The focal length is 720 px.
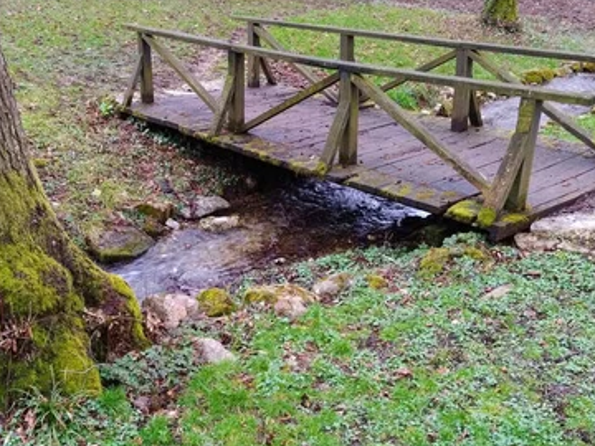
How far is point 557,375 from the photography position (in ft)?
12.7

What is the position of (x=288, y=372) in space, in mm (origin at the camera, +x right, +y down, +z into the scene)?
(-52, 832, 4027)

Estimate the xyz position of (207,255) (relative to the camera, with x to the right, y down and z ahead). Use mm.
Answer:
(-844, 302, 6729)

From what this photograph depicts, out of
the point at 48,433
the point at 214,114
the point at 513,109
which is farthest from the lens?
the point at 513,109

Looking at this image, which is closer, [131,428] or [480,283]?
[131,428]

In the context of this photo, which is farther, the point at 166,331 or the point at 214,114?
the point at 214,114

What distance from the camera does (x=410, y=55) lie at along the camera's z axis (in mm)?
13275

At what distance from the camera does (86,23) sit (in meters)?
13.7

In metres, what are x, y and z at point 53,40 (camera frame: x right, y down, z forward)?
(-4.21, -3.16, 12.27)

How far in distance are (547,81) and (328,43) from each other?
395cm

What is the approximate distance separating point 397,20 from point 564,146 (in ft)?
30.2

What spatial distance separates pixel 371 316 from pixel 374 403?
1.01 meters

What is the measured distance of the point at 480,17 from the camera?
17.0 metres

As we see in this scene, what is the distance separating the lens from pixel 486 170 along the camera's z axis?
6779 millimetres

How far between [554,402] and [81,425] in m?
2.36

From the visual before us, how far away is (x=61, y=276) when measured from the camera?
156 inches

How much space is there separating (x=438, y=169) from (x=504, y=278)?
6.65 ft

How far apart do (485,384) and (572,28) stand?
54.6 feet

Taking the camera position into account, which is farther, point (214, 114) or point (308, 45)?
point (308, 45)

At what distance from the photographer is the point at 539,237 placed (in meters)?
5.65

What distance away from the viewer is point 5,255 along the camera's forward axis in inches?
151

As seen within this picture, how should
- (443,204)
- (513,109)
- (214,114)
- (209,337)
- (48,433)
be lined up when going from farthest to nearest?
(513,109) → (214,114) → (443,204) → (209,337) → (48,433)

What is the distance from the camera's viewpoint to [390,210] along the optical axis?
795 centimetres
